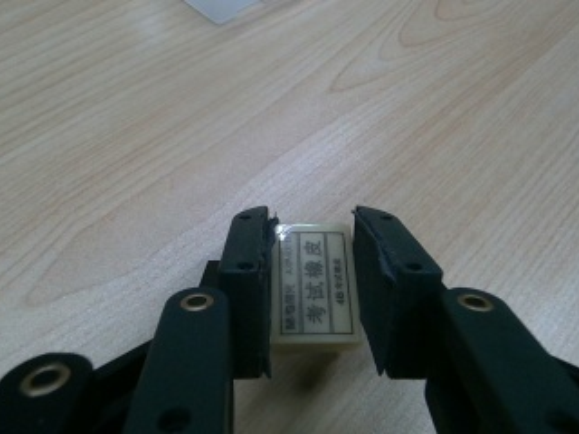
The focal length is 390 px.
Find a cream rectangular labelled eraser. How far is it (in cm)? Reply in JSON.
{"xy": [313, 315], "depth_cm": 8.8}
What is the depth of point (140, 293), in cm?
11.4
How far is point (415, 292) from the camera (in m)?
0.072
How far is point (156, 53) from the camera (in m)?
0.165
